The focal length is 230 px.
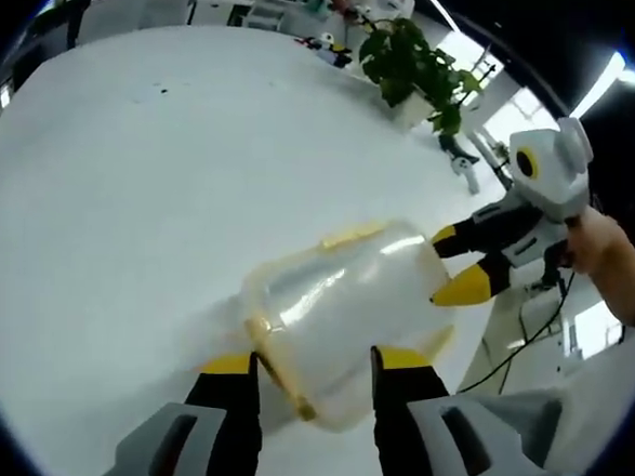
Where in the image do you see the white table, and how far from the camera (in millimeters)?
[126, 179], 165 millimeters

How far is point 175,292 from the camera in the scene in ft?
0.493

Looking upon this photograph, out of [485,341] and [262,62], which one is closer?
[262,62]

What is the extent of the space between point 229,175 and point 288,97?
0.240 m

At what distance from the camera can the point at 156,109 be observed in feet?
0.720

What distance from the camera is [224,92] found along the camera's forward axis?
0.295m

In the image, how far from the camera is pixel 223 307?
0.536ft

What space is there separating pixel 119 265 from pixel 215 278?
8.7cm

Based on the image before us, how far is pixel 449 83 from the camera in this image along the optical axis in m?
0.414

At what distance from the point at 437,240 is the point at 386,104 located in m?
0.611

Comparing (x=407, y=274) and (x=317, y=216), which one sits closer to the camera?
(x=407, y=274)

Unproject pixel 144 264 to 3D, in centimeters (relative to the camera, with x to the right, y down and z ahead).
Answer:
(-13.9, 2.0, 14.6)

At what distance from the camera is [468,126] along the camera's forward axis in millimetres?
3798

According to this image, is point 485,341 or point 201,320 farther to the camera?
point 485,341

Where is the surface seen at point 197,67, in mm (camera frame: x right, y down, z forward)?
(-229, -331, 306)

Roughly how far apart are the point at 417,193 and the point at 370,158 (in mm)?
111

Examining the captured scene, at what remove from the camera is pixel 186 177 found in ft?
0.656

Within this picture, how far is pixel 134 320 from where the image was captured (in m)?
0.123
